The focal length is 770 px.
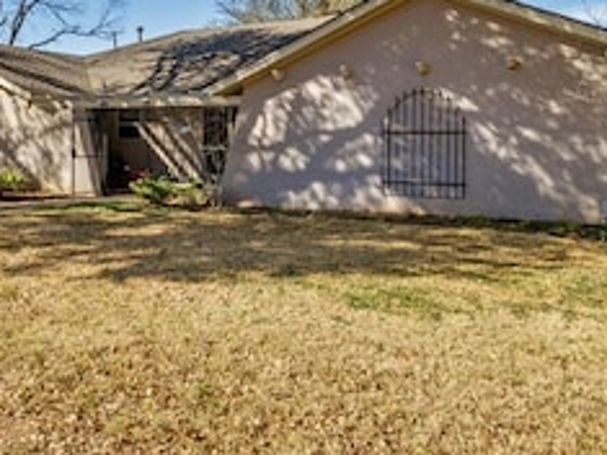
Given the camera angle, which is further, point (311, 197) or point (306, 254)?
point (311, 197)

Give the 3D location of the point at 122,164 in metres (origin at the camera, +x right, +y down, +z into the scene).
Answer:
(-4.79, -1.68, 19.68)

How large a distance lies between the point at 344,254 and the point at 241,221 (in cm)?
361

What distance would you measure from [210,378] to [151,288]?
2.75 metres

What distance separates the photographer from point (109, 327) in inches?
228

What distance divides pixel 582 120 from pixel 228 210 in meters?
6.29

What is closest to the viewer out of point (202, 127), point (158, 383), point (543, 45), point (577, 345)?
point (158, 383)

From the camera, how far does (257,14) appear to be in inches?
1512

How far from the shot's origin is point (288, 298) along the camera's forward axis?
23.3 feet

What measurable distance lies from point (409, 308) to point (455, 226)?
613 centimetres

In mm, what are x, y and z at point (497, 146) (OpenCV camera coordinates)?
(3163, -1415, 13255)

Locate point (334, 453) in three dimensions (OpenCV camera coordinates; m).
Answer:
(0.12, 1.04, 3.79)

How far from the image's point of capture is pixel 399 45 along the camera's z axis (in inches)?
534

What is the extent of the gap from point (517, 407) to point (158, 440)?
6.53 ft

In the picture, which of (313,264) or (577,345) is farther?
(313,264)

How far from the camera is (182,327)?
5896mm

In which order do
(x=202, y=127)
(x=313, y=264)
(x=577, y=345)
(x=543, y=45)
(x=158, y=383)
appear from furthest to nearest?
(x=202, y=127) → (x=543, y=45) → (x=313, y=264) → (x=577, y=345) → (x=158, y=383)

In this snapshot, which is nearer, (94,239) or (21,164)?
(94,239)

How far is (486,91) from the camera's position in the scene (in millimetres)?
13127

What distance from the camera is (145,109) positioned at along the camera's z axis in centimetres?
1873

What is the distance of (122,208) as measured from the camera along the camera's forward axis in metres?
14.4

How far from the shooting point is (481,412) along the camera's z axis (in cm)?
442

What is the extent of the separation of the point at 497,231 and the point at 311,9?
26264 millimetres
